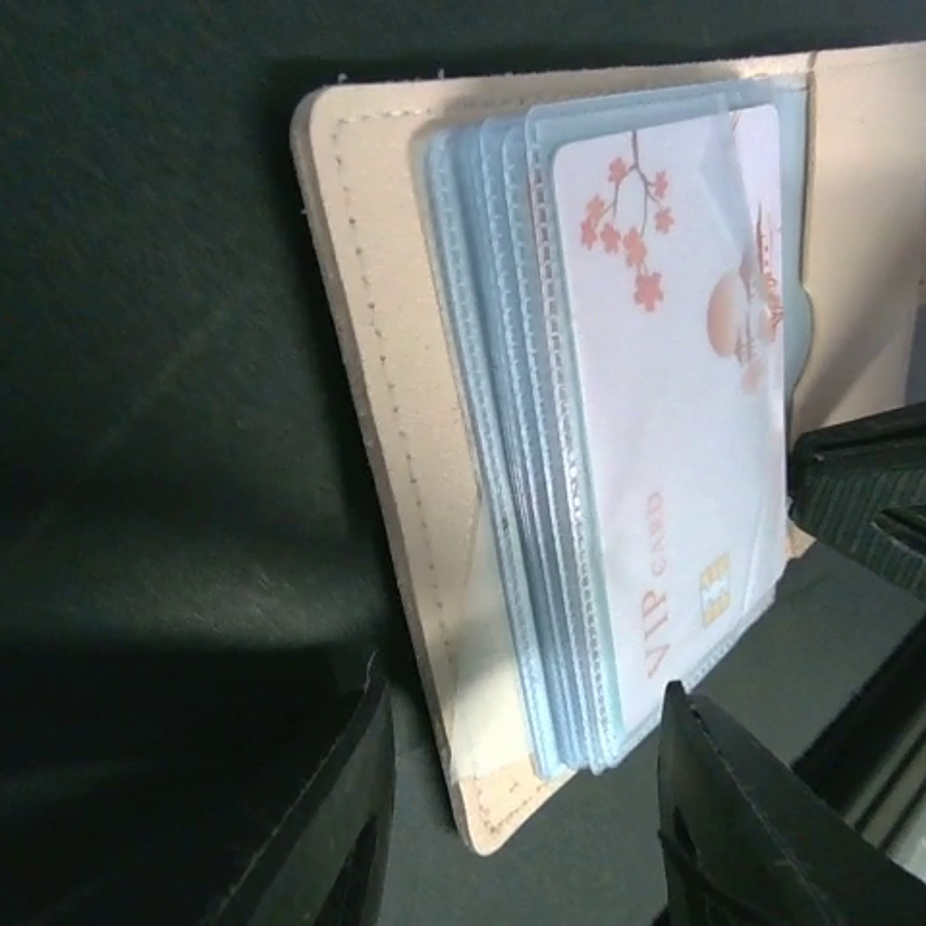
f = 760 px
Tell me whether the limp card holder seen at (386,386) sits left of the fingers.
yes

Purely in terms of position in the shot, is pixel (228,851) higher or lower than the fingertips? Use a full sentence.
Pixel (228,851) is lower in the shot.

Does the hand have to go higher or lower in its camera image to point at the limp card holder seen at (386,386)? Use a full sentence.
As shown by the wrist cam, the gripper reaches the limp card holder seen at (386,386) in aim by moving up.

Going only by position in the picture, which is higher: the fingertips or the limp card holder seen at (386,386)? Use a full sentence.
The limp card holder seen at (386,386) is higher in the picture.

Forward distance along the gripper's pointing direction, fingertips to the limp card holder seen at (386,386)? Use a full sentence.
To be level with the limp card holder seen at (386,386), the gripper must still advance 10 mm.

